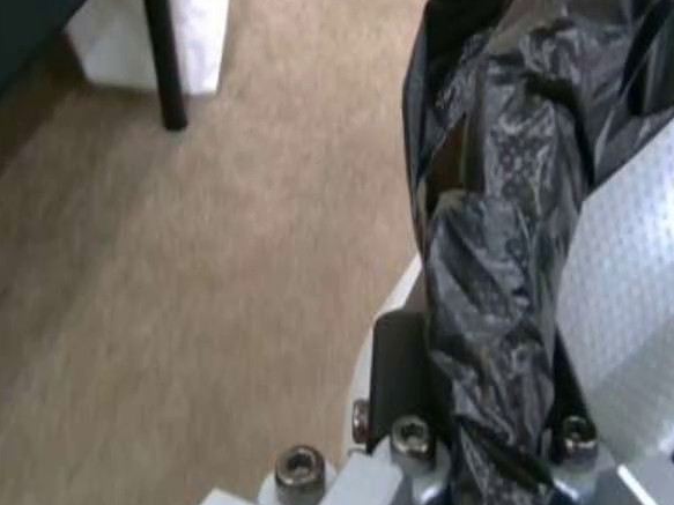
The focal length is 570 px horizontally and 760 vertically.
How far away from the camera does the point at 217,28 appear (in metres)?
0.610

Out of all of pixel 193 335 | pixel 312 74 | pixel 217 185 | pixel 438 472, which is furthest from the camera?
pixel 312 74

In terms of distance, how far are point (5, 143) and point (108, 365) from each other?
0.221 meters

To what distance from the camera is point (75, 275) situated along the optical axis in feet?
1.767

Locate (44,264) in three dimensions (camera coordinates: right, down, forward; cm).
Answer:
(-26.1, 0.9, 54.1)

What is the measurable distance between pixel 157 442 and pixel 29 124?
29.9 cm

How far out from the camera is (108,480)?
457 mm

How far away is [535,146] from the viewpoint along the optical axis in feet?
0.321

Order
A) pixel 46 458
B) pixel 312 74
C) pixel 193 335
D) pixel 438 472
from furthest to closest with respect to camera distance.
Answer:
pixel 312 74 → pixel 193 335 → pixel 46 458 → pixel 438 472

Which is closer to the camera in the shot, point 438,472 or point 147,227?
point 438,472

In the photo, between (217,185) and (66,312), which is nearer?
(66,312)

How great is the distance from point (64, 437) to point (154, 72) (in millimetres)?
285

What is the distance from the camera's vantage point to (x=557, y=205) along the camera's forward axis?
0.323 feet

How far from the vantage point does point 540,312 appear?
94 millimetres

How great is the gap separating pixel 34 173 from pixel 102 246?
9.4cm

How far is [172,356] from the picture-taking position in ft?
1.674

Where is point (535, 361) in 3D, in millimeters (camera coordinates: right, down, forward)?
(34, 14, 92)

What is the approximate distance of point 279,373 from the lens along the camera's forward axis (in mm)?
510

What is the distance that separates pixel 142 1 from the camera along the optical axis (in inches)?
21.88

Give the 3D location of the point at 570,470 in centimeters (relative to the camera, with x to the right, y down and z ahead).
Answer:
(3.9, 2.8, 9.0)

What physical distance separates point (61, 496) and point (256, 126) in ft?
1.101

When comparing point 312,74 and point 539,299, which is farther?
point 312,74
